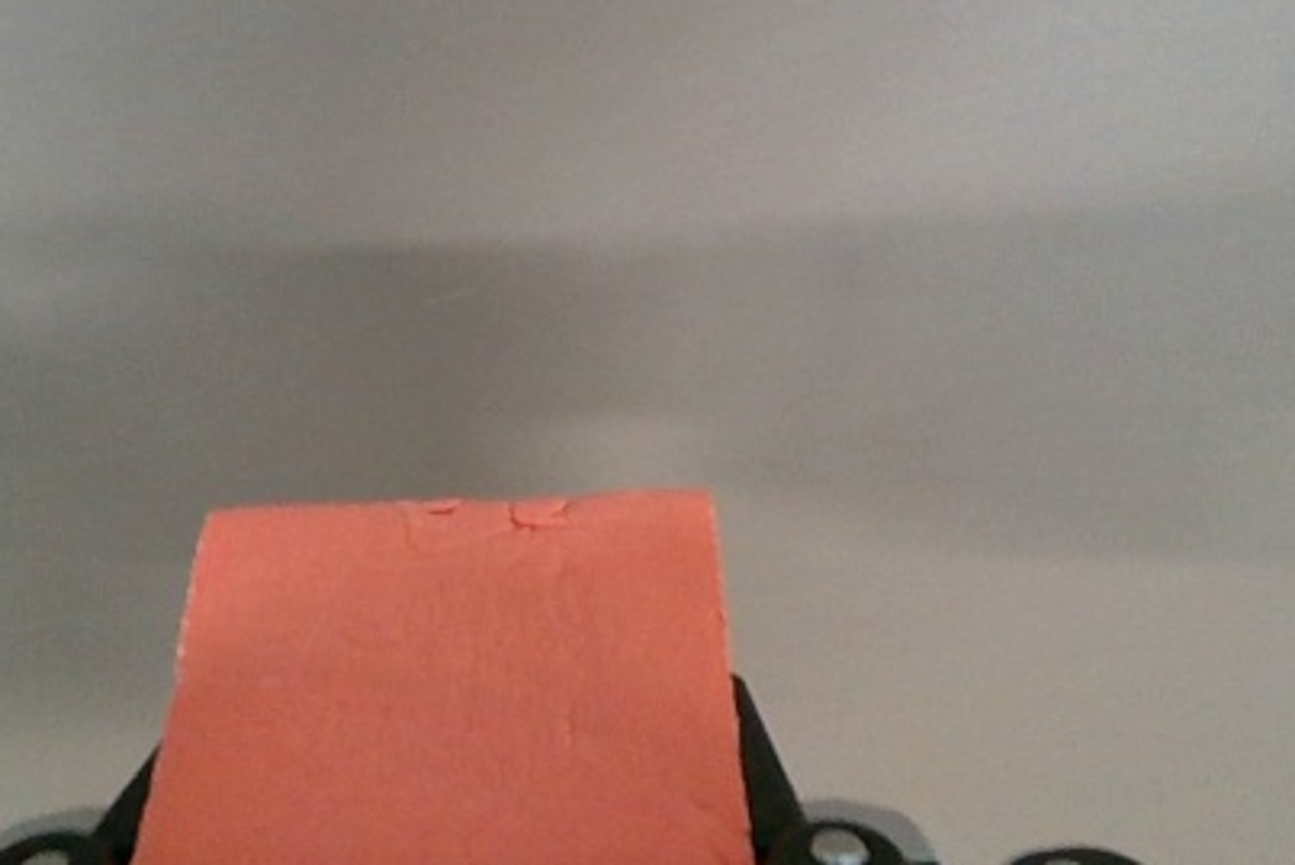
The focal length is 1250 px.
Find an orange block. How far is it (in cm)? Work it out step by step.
Location: (445, 815)
Edges: (159, 766), (737, 766)
Apparent span = 737 - 159 = 578 px
True span ≈ 5.5 cm
Depth = focal length * true span / apparent span = 1250 * 5.5 / 578 = 11.9 cm
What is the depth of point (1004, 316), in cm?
23.9
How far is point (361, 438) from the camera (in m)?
0.270
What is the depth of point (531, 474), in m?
0.269
